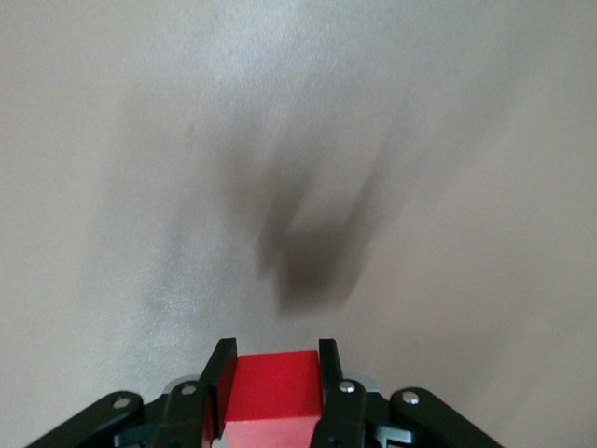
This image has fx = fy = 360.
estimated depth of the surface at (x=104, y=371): 204 millimeters.
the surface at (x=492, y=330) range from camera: 217 millimeters.
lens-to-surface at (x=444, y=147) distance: 178 millimeters.
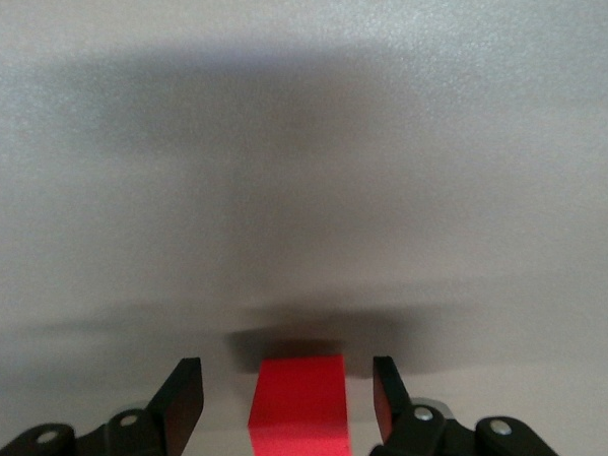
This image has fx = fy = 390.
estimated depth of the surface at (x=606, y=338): 153 millimeters.
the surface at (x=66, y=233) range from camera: 149 millimeters.
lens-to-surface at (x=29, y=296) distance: 159 millimeters.
